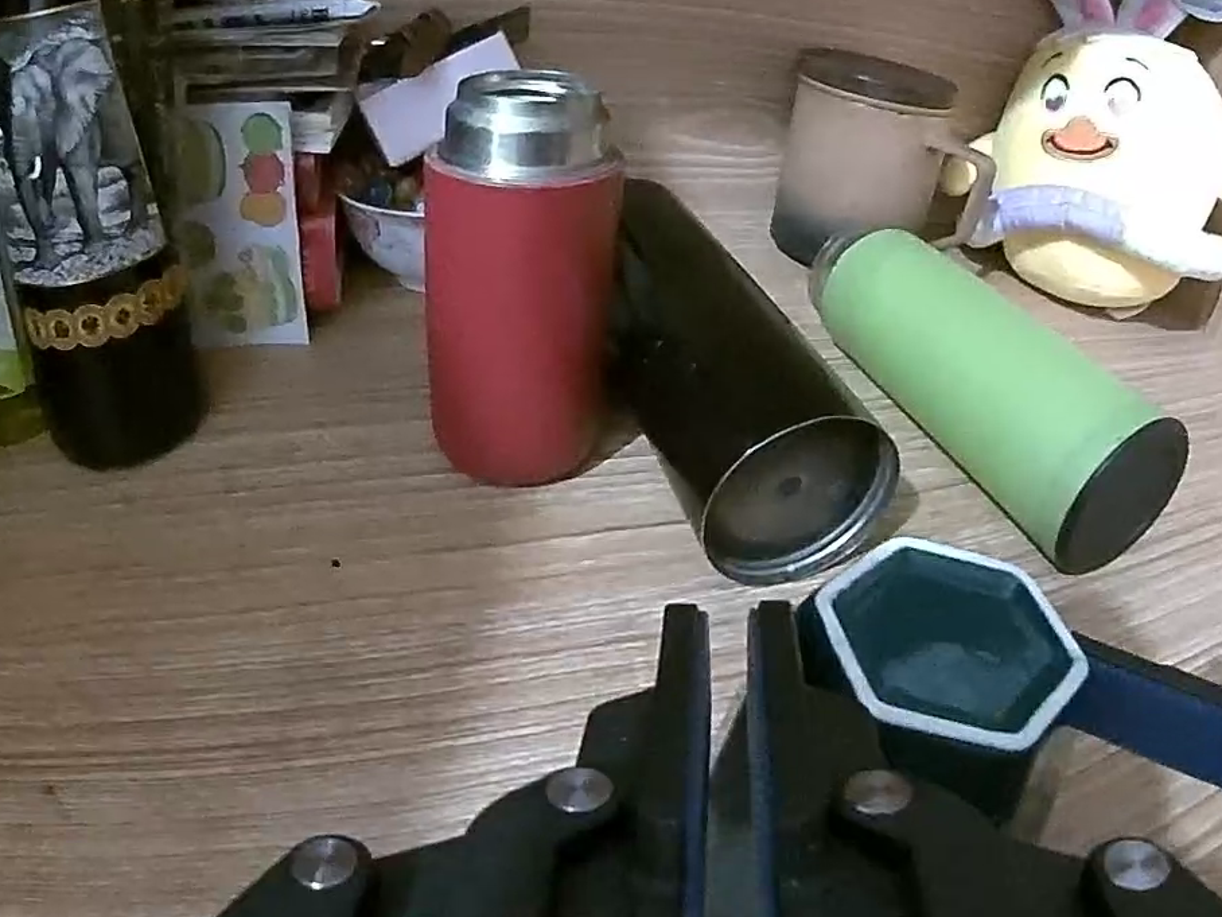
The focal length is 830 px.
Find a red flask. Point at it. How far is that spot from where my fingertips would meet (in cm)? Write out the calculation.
Where the fingertips would meet: pixel (732, 638), depth ≈ 13.1 cm
Red flask: pixel (520, 173), depth ≈ 21.3 cm
Ahead = object depth − fingertip depth = 21.3 − 13.1 = 8.2 cm
Right of the fingertips ≈ -5.8 cm
Down from the fingertips ≈ -10.3 cm
Total distance = √(ahead² + right² + down²) = √(8.2² + (-5.8)² + (-10.3)²) = 14.4 cm
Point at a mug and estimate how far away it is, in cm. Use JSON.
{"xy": [871, 136], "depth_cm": 40.5}
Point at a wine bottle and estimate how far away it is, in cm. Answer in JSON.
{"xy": [116, 380], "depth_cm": 22.0}
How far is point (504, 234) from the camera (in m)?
0.22
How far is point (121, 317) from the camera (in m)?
0.21
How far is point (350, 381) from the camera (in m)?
0.31
